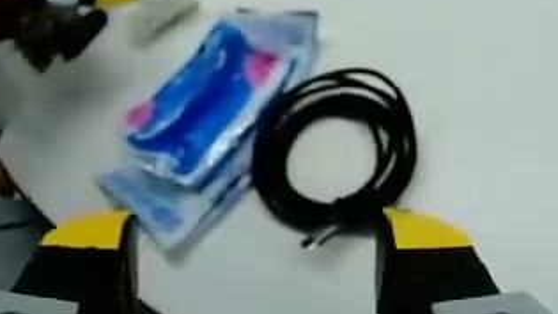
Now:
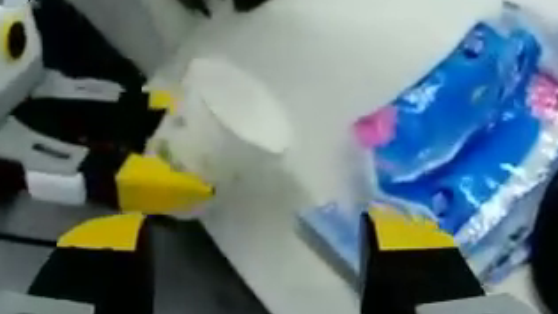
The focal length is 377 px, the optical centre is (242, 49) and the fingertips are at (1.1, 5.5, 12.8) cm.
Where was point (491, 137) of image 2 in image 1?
[218, 101]
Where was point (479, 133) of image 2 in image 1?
[206, 100]
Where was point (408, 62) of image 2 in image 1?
[173, 68]
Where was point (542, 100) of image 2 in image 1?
[257, 70]
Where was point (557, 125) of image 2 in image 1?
[267, 84]
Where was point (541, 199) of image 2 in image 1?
[255, 135]
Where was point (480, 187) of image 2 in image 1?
[210, 135]
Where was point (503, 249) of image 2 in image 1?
[231, 177]
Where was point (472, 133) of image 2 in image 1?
[193, 99]
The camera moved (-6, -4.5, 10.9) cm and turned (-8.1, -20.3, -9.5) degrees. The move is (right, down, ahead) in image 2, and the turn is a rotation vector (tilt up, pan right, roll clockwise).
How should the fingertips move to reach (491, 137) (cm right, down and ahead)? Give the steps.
Same point in image 1: (218, 101)
Lens distortion: too large to triangulate
Depth by eye ≈ 17.1 cm
Right of the camera ≈ 13.8 cm
Down from the camera ≈ 4.9 cm
Offset = (right, down, depth) - fingertips = (13.8, 4.9, 17.1) - (1.1, 5.5, 12.8) = (12.7, -0.6, 4.3) cm
If I closed now, would that point be between the fingertips? no
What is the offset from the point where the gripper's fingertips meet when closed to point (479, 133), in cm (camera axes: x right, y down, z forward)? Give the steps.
Same point in image 1: (206, 100)
Lens distortion: too large to triangulate
Depth by eye ≈ 16.7 cm
Right of the camera ≈ 12.5 cm
Down from the camera ≈ 4.5 cm
Offset = (right, down, depth) - fingertips = (12.5, 4.5, 16.7) - (1.1, 5.5, 12.8) = (11.4, -1.0, 3.9) cm
If I closed now, would that point be between the fingertips? no
